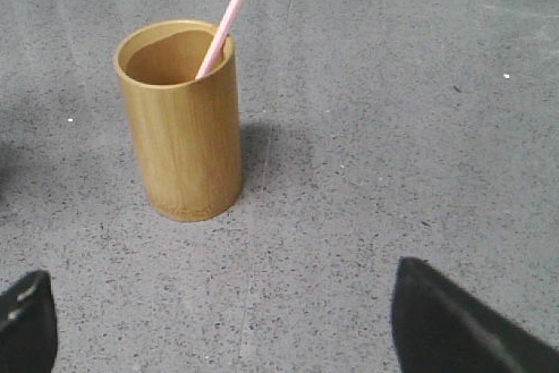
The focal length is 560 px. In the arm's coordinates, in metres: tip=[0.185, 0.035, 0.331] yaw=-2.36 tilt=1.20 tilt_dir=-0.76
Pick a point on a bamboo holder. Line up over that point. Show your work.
Bamboo holder: at (181, 116)
Where the gripper would land: below the image
Offset right in the image: about -0.040 m
Offset up in the image: about 0.209 m
Image right, in the arm's axes = (cos(yaw), sin(yaw)) = (cos(-2.36), sin(-2.36)) = (-0.710, -0.704)
Image up, in the arm's axes = (-sin(yaw), cos(yaw)) = (0.704, -0.710)
Move = offset right * image right + offset up * image up = -0.040 * (-0.710, -0.704) + 0.209 * (0.704, -0.710) = (0.176, -0.120) m
New position = tip + move = (0.185, 0.035) + (0.176, -0.120) = (0.361, -0.085) m
Length of the move = sqrt(0.176^2 + (-0.120)^2) = 0.213 m
Lined up before moving (within 0.02 m)? 0.213 >= 0.02, so no
